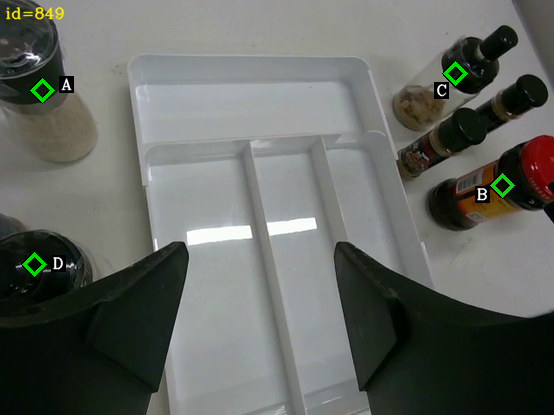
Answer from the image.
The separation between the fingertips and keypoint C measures 335 mm.
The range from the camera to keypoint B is 323 mm.
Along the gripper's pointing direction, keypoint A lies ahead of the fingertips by 122 mm.
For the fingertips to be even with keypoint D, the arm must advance 9 mm.
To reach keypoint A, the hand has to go left.
